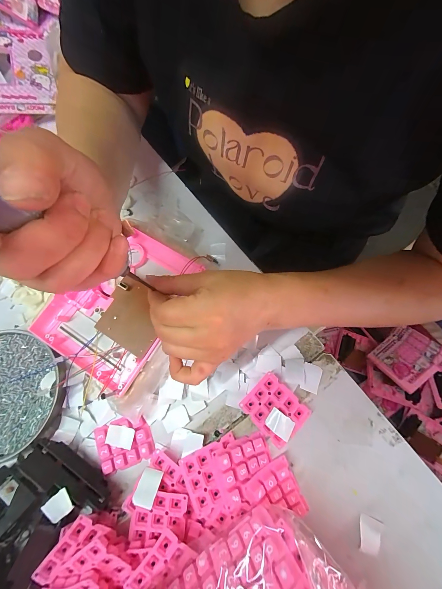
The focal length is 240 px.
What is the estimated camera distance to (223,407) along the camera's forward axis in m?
0.28

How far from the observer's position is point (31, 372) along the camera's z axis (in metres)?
0.28

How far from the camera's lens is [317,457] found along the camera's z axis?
25.0 cm

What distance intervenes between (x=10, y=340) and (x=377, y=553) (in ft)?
1.45

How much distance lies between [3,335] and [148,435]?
0.686 feet

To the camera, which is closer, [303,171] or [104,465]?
[303,171]

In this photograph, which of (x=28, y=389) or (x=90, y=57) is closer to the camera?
(x=90, y=57)

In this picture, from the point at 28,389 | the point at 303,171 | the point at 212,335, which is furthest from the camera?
the point at 28,389

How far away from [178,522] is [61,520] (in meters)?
0.11

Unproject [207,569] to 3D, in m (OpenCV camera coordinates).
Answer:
(-0.011, 0.216, 0.190)

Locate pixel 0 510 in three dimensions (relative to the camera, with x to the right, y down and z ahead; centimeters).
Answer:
(-20.6, 20.2, 22.6)

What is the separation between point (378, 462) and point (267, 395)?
0.421 feet

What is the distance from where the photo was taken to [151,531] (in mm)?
223

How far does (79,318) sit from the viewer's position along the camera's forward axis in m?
0.28

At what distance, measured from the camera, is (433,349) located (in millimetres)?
828

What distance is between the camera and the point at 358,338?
2.938 feet

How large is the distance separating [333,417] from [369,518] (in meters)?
0.09

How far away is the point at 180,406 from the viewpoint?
0.903 ft

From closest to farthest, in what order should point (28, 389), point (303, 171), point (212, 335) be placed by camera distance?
1. point (212, 335)
2. point (303, 171)
3. point (28, 389)

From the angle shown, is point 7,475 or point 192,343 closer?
point 192,343

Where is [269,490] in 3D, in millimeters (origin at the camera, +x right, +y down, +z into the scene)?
(46, 186, 229)

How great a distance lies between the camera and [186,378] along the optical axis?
21.6cm

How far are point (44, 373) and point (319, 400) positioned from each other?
1.044ft
